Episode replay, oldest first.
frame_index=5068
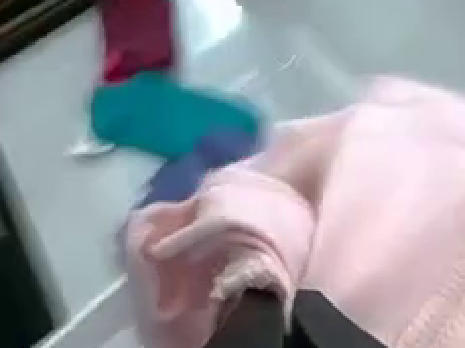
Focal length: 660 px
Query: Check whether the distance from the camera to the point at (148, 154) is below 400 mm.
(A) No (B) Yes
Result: A
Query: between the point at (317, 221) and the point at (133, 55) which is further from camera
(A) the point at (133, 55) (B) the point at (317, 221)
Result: A
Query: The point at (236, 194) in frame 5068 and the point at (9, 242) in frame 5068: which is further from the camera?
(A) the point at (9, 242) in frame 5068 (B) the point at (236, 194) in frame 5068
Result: A
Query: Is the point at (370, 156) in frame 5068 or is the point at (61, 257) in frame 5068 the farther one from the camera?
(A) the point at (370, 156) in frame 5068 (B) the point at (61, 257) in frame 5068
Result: B
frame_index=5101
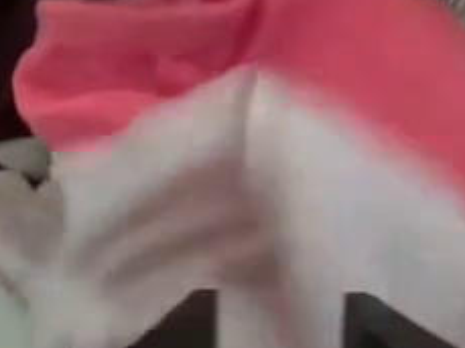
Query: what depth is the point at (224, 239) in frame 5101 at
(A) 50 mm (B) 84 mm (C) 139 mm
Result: C
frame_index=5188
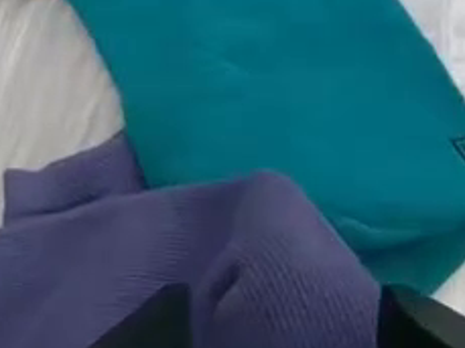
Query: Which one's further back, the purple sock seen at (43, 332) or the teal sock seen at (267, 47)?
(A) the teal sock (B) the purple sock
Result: A
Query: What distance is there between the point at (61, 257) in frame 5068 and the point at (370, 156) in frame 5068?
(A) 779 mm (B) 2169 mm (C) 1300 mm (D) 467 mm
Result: D
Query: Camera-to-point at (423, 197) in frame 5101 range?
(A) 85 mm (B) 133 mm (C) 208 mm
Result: B
